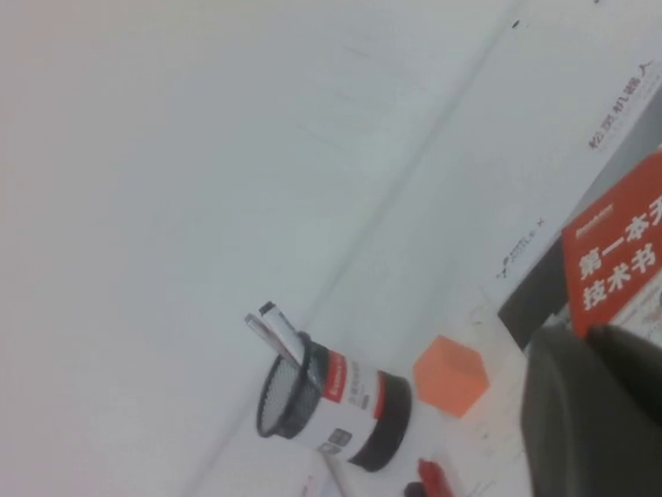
> is the surface at column 577, row 312 more distant from the lens than the surface at column 424, row 136
Nope
> At what distance from the camera does the surface at column 386, row 86 appear, in cm? Digits only.
83.2
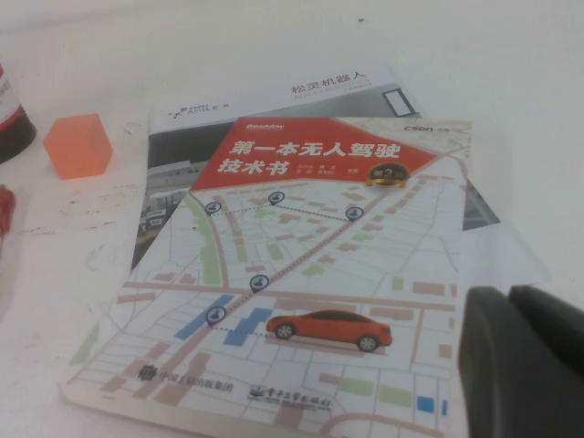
> is the surface at column 21, row 191 more distant from the lens than the surface at column 518, row 378
Yep
> At what distance from the camera does the surface at column 559, row 276 appear, in cm? Digits only.
29.0
